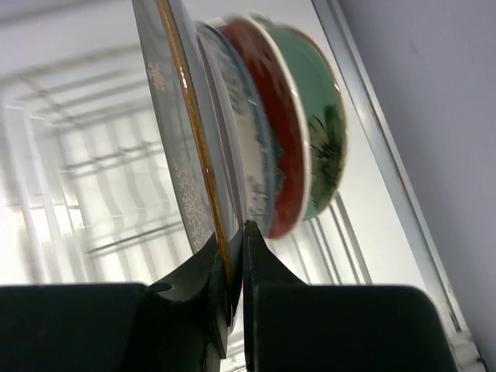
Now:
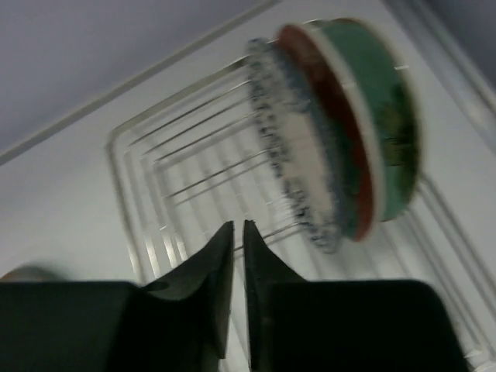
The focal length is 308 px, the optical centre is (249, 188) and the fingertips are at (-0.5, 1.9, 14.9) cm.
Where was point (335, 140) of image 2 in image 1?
[272, 145]
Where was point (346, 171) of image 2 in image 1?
[275, 175]
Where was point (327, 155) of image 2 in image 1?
[262, 158]
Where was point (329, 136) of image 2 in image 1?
[268, 140]
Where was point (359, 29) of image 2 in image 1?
[307, 43]
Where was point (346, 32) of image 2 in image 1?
[292, 42]
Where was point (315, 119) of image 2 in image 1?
[258, 121]
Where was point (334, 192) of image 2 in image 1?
[266, 194]
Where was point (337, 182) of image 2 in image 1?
[269, 184]
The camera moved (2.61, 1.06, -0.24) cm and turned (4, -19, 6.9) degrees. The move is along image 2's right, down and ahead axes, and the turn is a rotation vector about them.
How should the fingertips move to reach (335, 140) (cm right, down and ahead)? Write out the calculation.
Match in image 1: (272, 145)
Lens distortion: small
Corrected for the turn = (272, 145) rotated by (-4, 19, -6.9) degrees = (376, 155)
Parallax in x = 376 - 335 = 41 px
Pixels from centre = 376 - 249 = 127 px
Depth = (focal length * move right - pixels from centre * move ahead) / parallax = (308 * 2.61 - 127 * (-0.24)) / 41 = (803.88 - (-30.48)) / 41 = 834.36 / 41 = 20.4 cm
Right of the camera = (x - centre x) * depth / focal length = (335 - 249) * 20.4 / 308 = 5.7 cm
Down from the camera = (y - centre y) * depth / focal length = (140 - 188) * 20.4 / 308 = -3.2 cm
From the fingertips = (right, down, depth) - fingertips = (5.7, -3.2, 20.4) - (-0.5, 1.9, 14.9) = (6.2, -5.1, 5.5) cm
Between the fingers? no
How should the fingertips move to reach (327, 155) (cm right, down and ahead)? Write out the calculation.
Match in image 1: (262, 158)
Lens distortion: small
Corrected for the turn = (262, 158) rotated by (-4, 19, -6.9) degrees = (366, 170)
Parallax in x = 366 - 327 = 39 px
Pixels from centre = 366 - 249 = 117 px
Depth = (focal length * move right - pixels from centre * move ahead) / parallax = (308 * 2.61 - 117 * (-0.24)) / 39 = (803.88 - (-28.08)) / 39 = 831.96 / 39 = 21.3 cm
Right of the camera = (x - centre x) * depth / focal length = (327 - 249) * 21.3 / 308 = 5.4 cm
Down from the camera = (y - centre y) * depth / focal length = (155 - 188) * 21.3 / 308 = -2.3 cm
From the fingertips = (right, down, depth) - fingertips = (5.4, -2.3, 21.3) - (-0.5, 1.9, 14.9) = (5.9, -4.2, 6.4) cm
Between the fingers? no
